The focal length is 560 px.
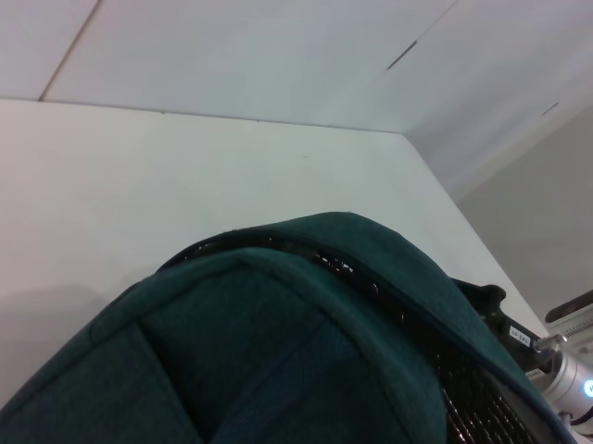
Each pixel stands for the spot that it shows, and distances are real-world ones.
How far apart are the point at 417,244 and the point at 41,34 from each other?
18.81 inches

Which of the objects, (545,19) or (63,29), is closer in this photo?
(63,29)

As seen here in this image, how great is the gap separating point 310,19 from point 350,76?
141mm

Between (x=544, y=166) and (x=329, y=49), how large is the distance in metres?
1.184

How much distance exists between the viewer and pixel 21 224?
1.101ft

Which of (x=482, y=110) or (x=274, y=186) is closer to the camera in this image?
(x=274, y=186)

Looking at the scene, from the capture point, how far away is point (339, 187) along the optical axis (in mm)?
635

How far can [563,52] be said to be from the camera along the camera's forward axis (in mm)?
912

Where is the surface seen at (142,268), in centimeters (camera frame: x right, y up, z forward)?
(-9.9, -3.0, 37.9)

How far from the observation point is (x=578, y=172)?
1486mm

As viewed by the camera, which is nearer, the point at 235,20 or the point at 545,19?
the point at 235,20

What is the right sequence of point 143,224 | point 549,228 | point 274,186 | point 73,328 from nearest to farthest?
1. point 73,328
2. point 143,224
3. point 274,186
4. point 549,228

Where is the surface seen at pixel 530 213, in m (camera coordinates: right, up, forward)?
(0.657, 0.031, 1.559)

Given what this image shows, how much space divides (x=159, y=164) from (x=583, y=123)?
1.350 meters

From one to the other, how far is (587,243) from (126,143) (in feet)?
4.599

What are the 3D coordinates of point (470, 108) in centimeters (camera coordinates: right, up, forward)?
(29.2, 18.9, 92.3)

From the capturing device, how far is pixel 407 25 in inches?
22.39

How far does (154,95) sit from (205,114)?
7.2 centimetres

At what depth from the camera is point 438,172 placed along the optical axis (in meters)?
1.223

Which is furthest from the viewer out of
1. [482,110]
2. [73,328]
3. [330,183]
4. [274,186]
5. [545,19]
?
[482,110]

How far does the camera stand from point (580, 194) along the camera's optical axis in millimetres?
1489

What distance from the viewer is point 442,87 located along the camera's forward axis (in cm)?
77.4

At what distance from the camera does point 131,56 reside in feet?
1.331
